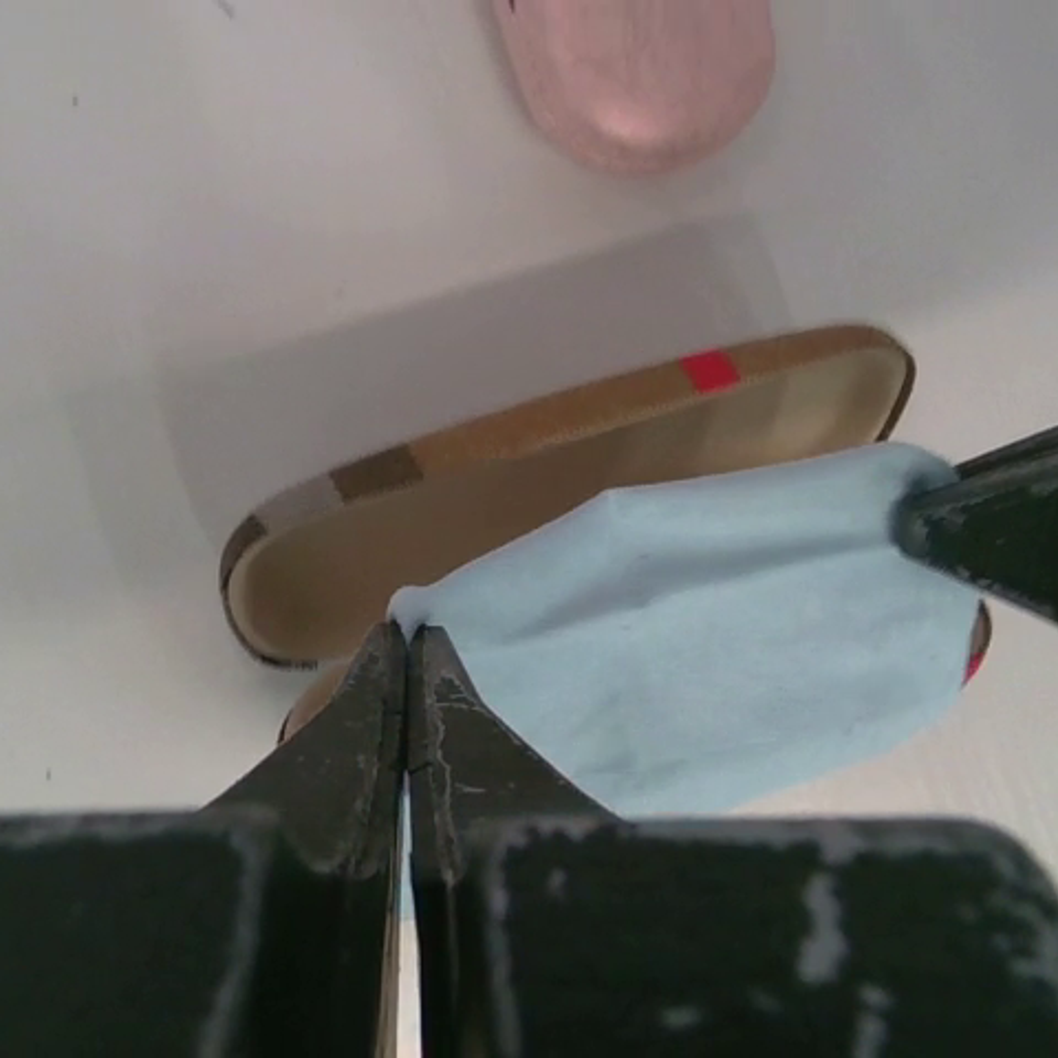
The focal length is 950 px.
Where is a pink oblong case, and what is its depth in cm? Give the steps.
Pixel: (644, 71)
Edges: (521, 87), (768, 87)
Span in the image = 768 - 521 = 247 px
Actual span ~ 5.8 cm
Distance = focal length * actual span / span in the image = 950 * 5.8 / 247 = 22.3 cm
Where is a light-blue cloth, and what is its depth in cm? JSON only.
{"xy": [708, 640], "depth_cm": 17.6}
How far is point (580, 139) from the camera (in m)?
0.22
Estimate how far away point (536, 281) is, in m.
0.24
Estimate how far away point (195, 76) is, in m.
0.23
